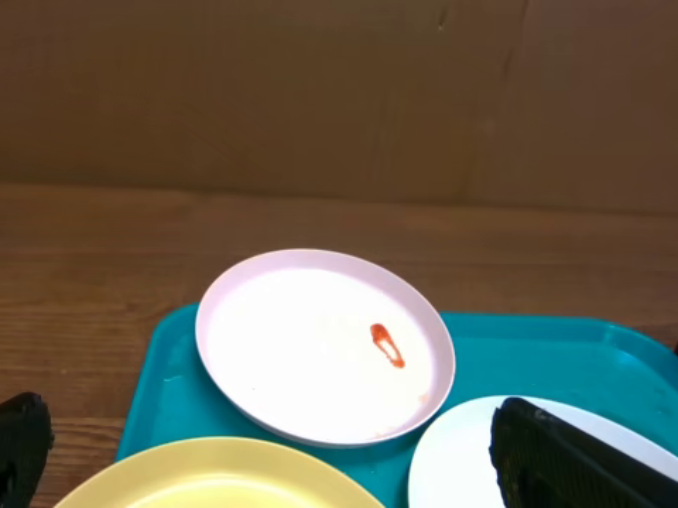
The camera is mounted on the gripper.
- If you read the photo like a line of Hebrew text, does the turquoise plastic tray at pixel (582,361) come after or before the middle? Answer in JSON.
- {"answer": "before"}
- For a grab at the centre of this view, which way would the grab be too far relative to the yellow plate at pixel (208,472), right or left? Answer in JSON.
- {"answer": "right"}
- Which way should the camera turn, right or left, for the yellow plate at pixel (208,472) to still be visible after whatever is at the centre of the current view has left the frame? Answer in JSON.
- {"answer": "left"}
